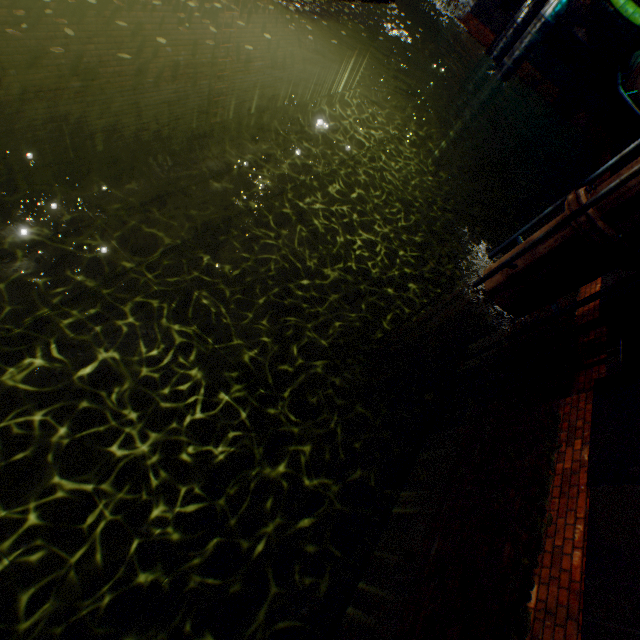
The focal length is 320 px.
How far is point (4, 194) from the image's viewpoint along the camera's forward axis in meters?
6.18

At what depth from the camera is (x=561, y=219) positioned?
4.05 metres

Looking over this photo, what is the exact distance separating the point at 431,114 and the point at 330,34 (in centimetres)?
893

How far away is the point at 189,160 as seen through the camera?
8766 millimetres

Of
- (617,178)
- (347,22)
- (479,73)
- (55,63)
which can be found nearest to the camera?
(617,178)

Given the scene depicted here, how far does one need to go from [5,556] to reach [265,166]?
1056 cm

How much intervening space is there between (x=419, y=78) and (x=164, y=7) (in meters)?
14.9

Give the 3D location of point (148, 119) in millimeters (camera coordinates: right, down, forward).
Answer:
(-4074, -4763, 7602)

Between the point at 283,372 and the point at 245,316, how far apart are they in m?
1.71

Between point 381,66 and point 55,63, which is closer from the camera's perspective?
point 55,63

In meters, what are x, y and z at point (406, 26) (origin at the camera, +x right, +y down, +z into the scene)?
(4.31, -14.62, 15.94)

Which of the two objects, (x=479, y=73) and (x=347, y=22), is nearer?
(x=347, y=22)

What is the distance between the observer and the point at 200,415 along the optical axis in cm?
655

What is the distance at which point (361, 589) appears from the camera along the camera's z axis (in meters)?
5.13

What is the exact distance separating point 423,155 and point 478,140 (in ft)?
11.1

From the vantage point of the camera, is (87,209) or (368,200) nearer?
(87,209)

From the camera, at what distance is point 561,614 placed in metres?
2.85

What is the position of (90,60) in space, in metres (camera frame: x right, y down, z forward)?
(-4.19, -4.74, 5.84)

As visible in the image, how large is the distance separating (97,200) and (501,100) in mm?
17759

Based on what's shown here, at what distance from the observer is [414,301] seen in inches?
408

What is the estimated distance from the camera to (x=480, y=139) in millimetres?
16672

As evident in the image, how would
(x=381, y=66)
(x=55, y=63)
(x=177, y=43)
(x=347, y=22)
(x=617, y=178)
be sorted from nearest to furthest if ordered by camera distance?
(x=617, y=178), (x=55, y=63), (x=177, y=43), (x=347, y=22), (x=381, y=66)

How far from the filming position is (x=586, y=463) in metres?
3.72
